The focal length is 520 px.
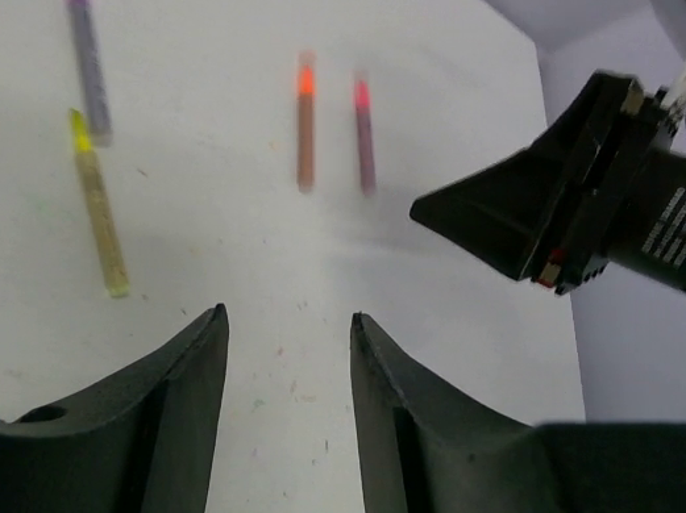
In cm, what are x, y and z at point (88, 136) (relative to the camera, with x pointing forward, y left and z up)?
(28.3, 14.4, 6.8)

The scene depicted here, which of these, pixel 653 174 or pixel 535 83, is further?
pixel 535 83

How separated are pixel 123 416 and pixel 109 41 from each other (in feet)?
0.983

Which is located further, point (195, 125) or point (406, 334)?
point (406, 334)

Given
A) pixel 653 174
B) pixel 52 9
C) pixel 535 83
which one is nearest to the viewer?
pixel 653 174

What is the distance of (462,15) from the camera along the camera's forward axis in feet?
2.084

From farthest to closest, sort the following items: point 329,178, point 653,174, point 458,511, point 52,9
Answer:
point 329,178 → point 52,9 → point 653,174 → point 458,511

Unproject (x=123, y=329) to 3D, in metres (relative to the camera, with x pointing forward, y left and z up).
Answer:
(0.280, 0.123, -0.041)

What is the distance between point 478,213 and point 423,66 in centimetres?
32.8

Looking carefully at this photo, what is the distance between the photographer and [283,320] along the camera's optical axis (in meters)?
0.362

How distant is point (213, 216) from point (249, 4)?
176 mm

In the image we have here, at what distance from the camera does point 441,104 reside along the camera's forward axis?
0.564 meters

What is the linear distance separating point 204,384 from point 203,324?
18mm

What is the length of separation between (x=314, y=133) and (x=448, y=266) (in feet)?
0.648

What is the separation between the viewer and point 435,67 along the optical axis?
0.569 meters

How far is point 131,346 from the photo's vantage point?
11.07 inches

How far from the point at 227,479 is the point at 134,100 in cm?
23.9

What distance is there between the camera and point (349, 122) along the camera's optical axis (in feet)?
1.472

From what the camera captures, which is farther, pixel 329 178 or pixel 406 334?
pixel 406 334

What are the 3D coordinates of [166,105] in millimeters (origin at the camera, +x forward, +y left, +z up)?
(323, 113, 97)

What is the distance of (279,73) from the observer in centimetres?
40.0

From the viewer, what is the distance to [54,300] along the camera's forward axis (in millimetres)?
257

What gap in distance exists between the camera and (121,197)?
0.959 ft
